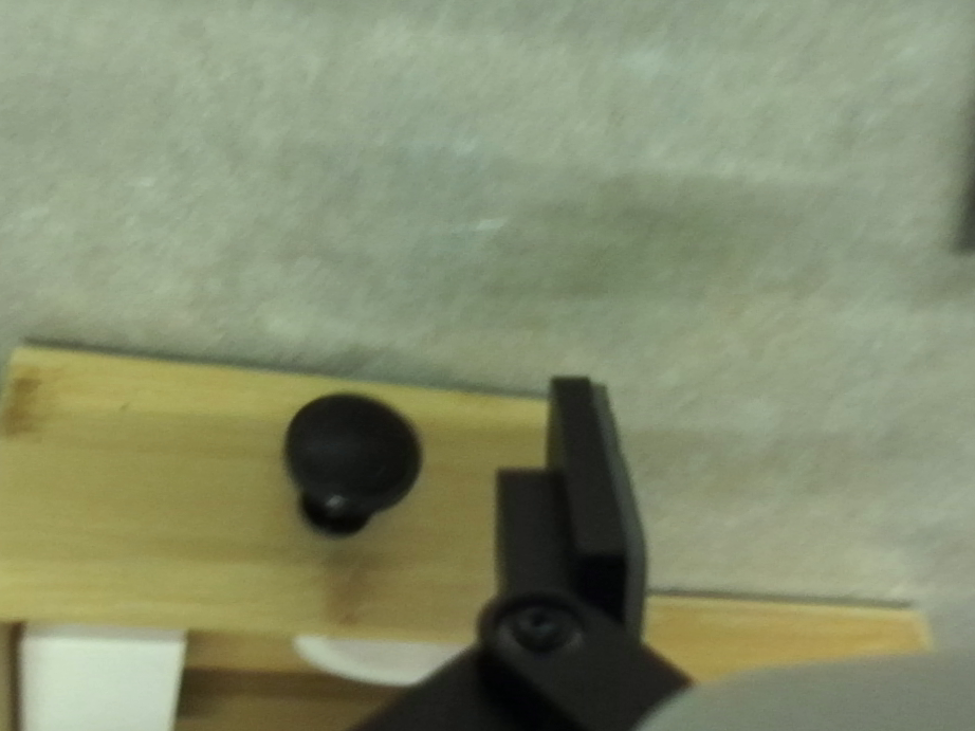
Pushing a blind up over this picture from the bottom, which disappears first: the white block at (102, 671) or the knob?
the white block
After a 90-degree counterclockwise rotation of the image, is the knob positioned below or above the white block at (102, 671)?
above
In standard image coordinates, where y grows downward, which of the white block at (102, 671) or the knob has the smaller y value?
the knob
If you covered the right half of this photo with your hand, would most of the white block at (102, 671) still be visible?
yes
